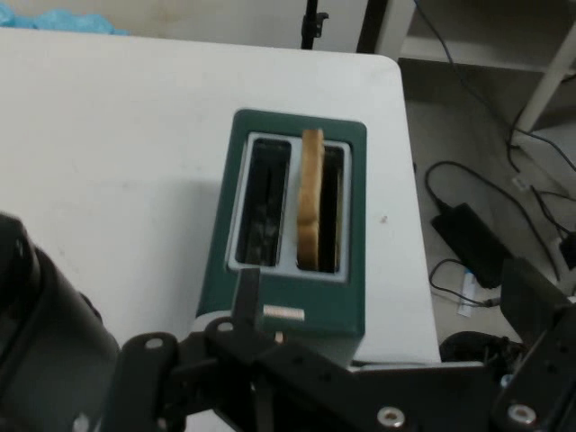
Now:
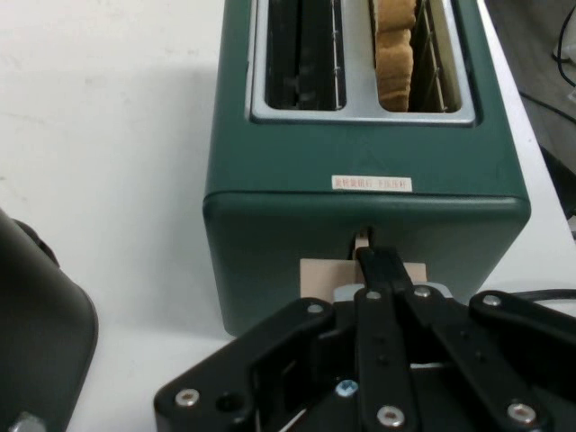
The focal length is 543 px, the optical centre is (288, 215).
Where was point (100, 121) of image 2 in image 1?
[131, 217]
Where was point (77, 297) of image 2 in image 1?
[112, 349]
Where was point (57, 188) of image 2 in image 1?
[99, 266]
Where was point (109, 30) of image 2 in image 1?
[142, 144]
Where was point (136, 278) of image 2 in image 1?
hidden
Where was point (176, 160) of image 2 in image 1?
[181, 252]
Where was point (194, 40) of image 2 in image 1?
[202, 158]
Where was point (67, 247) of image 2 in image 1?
[103, 310]
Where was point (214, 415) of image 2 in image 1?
on the gripper
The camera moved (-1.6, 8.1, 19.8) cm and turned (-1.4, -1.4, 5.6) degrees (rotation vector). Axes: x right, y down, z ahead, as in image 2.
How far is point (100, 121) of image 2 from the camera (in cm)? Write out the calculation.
In image 1: (131, 217)
Lens distortion: small
Without the rotation = (131, 217) rotated by (1.4, 1.4, -5.6) degrees = (146, 218)
Disparity in y = 218 − 121 = 97 px
Pixels from centre = 218 − 215 = 3 px
Depth = (focal length × move down − pixels from centre × move ahead) / disparity = (543 × 8.1 − 3 × 19.8) / 97 = (4398.3 − 59.4) / 97 = 4338.9 / 97 = 44.7 cm
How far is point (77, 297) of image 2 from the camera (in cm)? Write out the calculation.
In image 1: (112, 349)
Lens distortion: small
Without the rotation = (112, 349) rotated by (1.4, 1.4, -5.6) degrees = (141, 350)
Disparity in x = 141 − 77 = 64 px
Pixels from centre = 141 − 288 = -147 px
Depth = (focal length × move right − pixels from centre × move ahead) / disparity = (543 × (-1.6) − (-147) × 19.8) / 64 = (-868.8 − (-2910.6)) / 64 = 2041.8 / 64 = 31.9 cm
